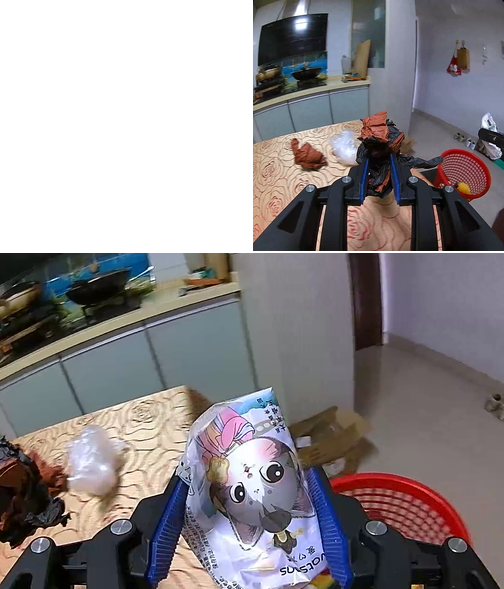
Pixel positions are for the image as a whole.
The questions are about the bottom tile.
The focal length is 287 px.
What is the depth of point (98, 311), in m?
1.146
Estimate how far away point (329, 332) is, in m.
0.960
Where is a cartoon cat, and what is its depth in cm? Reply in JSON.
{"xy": [252, 493], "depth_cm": 9.8}
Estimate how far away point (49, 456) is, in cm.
43.3
